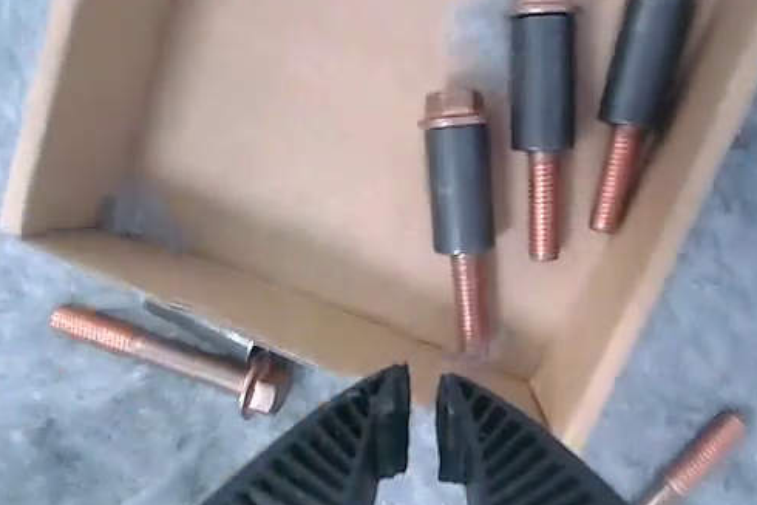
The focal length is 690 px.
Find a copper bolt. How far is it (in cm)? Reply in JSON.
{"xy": [258, 385], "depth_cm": 21.2}
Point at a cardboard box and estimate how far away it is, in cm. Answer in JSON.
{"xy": [241, 61], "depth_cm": 19.8}
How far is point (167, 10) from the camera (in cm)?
18.9
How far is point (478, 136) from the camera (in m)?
0.189
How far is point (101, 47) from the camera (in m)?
0.173
